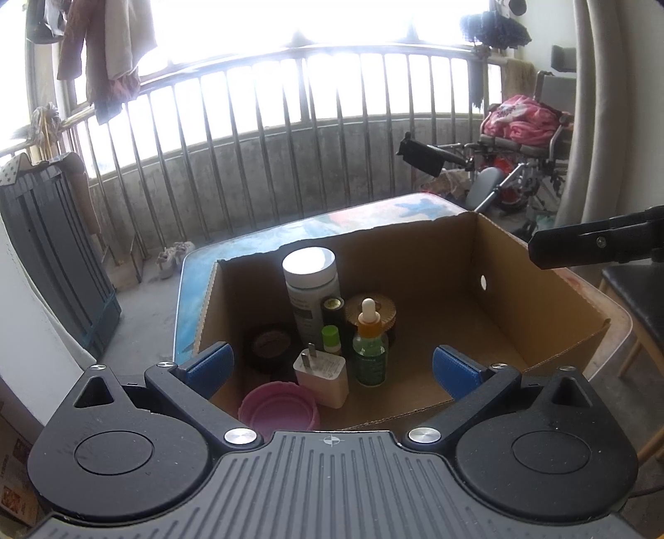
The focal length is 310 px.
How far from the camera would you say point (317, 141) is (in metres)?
1.648

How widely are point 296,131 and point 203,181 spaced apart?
0.600 meters

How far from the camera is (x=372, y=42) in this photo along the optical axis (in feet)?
4.527

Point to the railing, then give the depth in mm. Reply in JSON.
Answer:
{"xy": [290, 116], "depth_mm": 1539}

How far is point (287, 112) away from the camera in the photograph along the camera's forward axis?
4.958ft

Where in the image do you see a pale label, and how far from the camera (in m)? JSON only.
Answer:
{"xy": [310, 290], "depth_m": 0.286}

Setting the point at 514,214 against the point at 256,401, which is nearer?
the point at 256,401

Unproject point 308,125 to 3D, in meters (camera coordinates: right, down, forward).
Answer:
(-0.149, -0.826, 1.586)

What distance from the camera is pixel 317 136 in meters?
1.628

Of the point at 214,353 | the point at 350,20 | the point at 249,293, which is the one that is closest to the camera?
the point at 214,353

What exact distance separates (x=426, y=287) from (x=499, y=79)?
2.024 meters

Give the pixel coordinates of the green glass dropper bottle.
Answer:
(369,353)

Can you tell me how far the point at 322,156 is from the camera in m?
1.705

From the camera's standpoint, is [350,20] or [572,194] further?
[350,20]

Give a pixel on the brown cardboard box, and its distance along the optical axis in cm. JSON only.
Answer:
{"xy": [539, 299], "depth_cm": 26.2}

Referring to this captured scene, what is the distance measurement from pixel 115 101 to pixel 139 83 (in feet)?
0.851

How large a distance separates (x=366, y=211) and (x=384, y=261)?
321 millimetres

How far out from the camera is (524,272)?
28.3cm

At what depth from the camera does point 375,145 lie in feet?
5.636

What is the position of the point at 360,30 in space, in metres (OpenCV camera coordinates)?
(0.144, -1.360, 1.336)

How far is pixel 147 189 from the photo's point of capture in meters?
1.527
